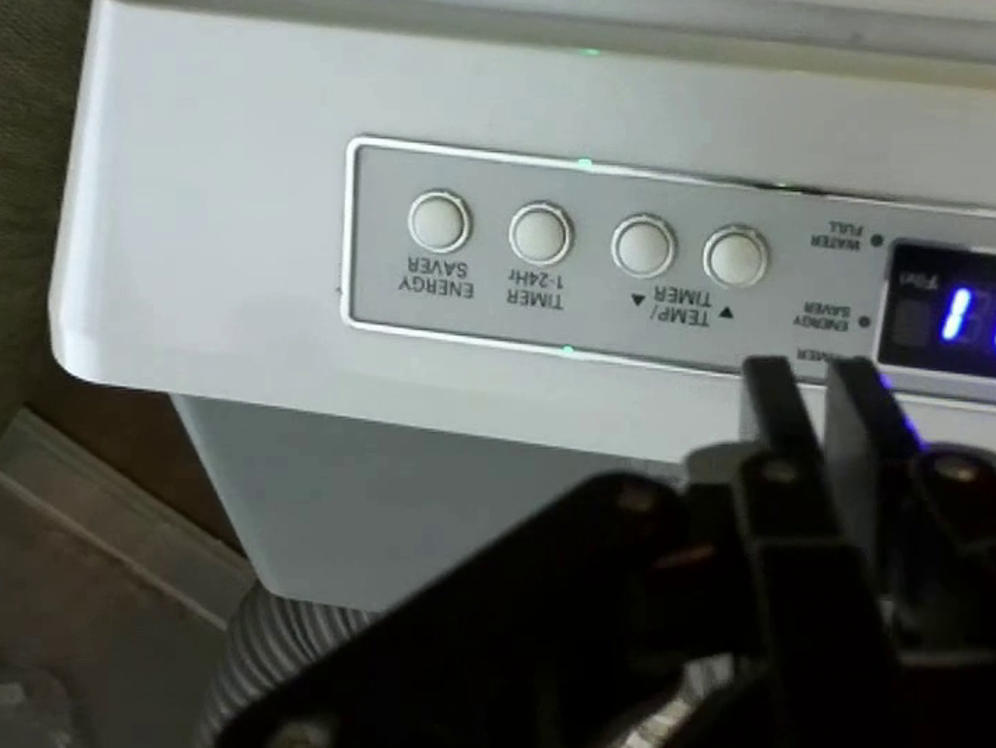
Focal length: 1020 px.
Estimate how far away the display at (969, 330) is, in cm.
25.1
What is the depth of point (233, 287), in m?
0.27
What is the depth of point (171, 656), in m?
1.32
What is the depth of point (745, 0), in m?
0.25
